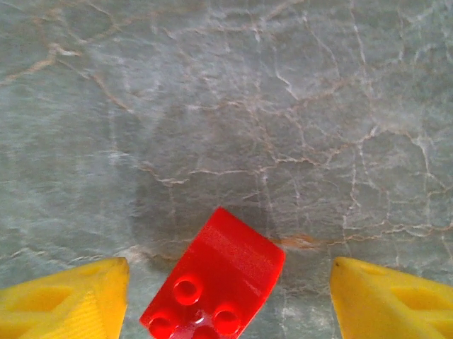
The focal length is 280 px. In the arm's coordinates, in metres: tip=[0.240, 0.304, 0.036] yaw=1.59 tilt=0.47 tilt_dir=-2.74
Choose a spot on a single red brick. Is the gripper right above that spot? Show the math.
Single red brick: pixel (219, 282)
Going straight down, the gripper lands at: (230, 271)
Gap right in the image ≈ -0.003 m
Gap up in the image ≈ -0.003 m
Image right, in the arm's axes = (cos(yaw), sin(yaw)) = (cos(1.59), sin(1.59)) = (-0.019, 1.000)
Image up, in the arm's axes = (-sin(yaw), cos(yaw)) = (-1.000, -0.019)
Move = gap right · image right + gap up · image up = -0.003 · (-0.019, 1.000) + (-0.003) · (-1.000, -0.019) = (0.003, -0.003) m
New position = tip + move = (0.240, 0.304) + (0.003, -0.003) = (0.243, 0.301) m
Distance to move = √(0.003² + (-0.003)²) = 0.004 m
Lined up (within 0.02 m)? 0.004 < 0.02, so yes
